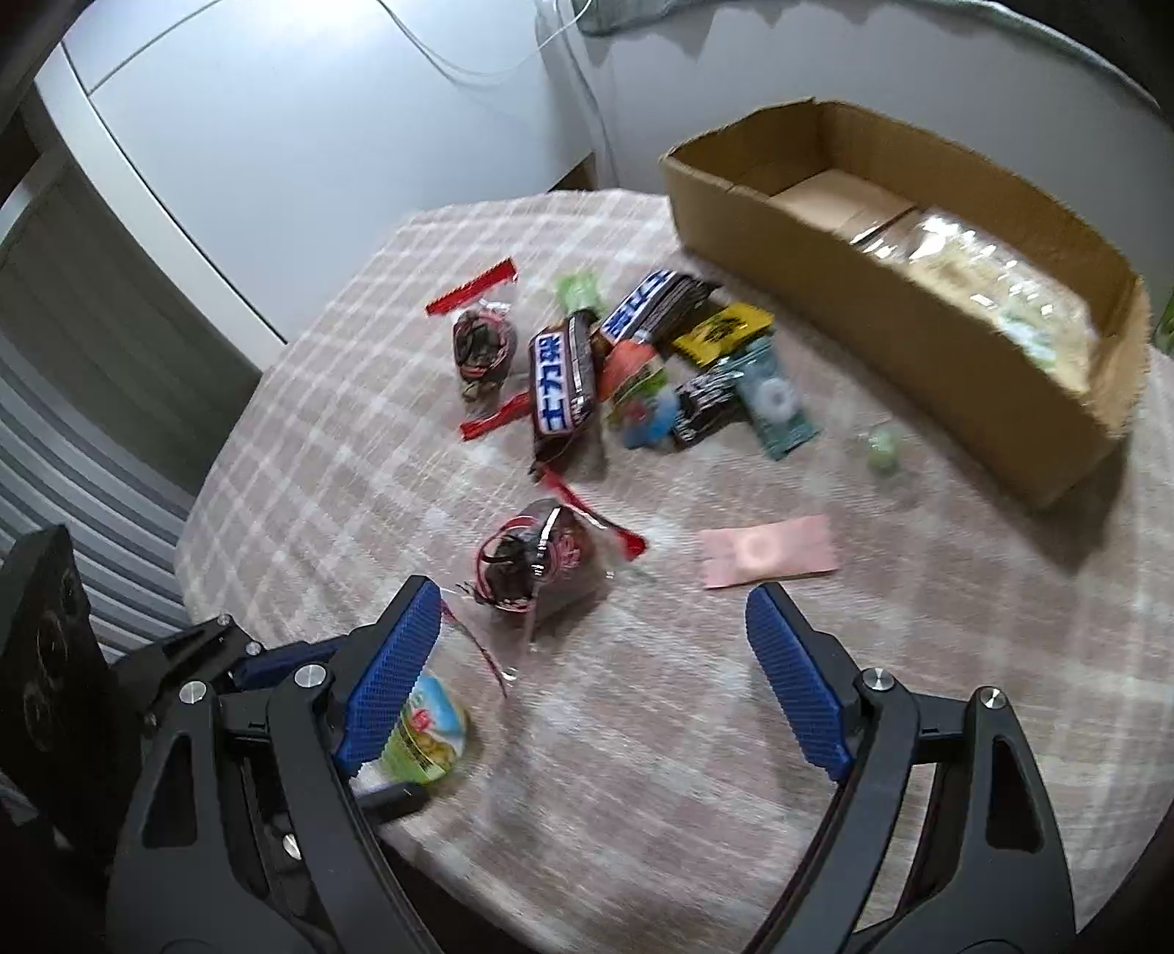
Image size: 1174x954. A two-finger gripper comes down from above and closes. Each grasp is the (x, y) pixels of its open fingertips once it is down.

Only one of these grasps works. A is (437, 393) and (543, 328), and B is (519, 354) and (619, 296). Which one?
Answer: A

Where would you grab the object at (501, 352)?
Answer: [[440, 387], [534, 327]]

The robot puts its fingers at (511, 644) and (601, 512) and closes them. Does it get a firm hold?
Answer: Yes

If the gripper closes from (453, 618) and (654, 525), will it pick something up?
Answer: Yes

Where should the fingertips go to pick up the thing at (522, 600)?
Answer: [[501, 511], [615, 636]]

